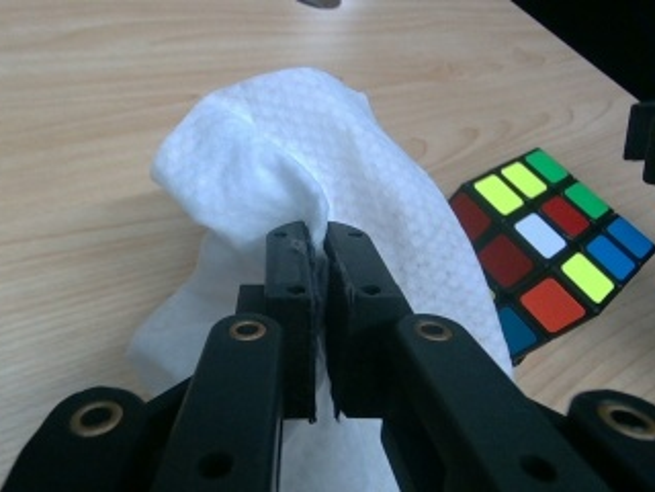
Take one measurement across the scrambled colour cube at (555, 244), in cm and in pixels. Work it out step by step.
True size ≈ 6.1 cm
Edge pixels: (514, 161), (591, 317)
Size in pixels = √((591 − 514)² + (317 − 161)²) = 174 px
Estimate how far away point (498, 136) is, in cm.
28.5
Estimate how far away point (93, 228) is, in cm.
16.6
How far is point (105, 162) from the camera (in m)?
0.187
